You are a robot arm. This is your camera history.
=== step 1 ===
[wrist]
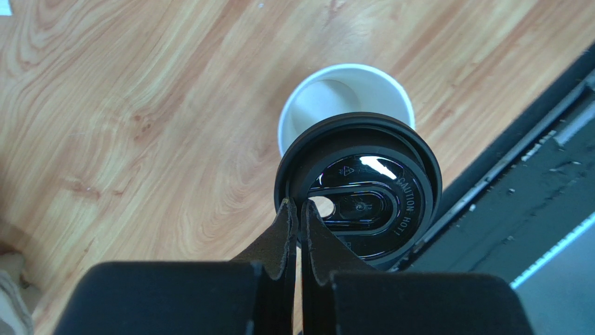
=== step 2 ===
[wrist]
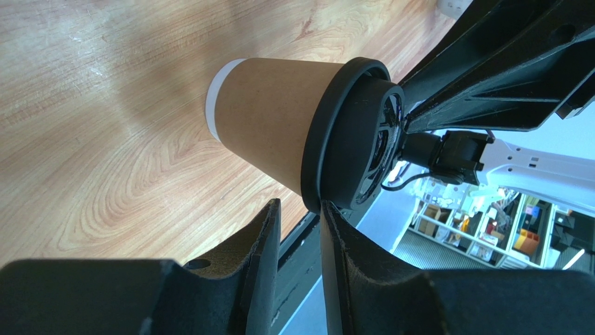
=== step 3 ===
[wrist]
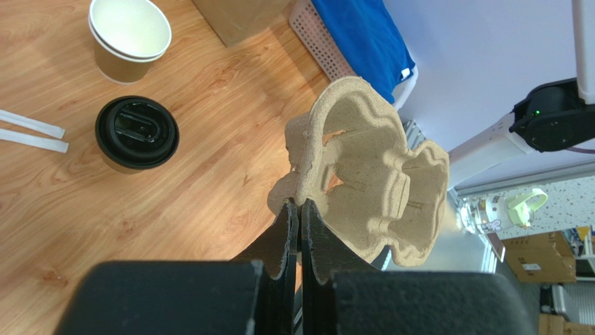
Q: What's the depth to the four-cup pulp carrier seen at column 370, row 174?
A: 18.3 cm
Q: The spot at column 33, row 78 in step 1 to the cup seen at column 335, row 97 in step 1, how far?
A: 25.8 cm
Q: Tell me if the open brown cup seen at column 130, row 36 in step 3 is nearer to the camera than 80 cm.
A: Yes
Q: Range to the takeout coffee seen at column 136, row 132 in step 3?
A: 34.0 cm
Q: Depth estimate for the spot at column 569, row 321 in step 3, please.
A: 294.6 cm
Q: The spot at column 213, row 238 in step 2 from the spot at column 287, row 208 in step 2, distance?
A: 9.9 cm
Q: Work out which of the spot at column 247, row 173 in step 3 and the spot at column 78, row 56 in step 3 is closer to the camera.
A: The spot at column 78, row 56 in step 3
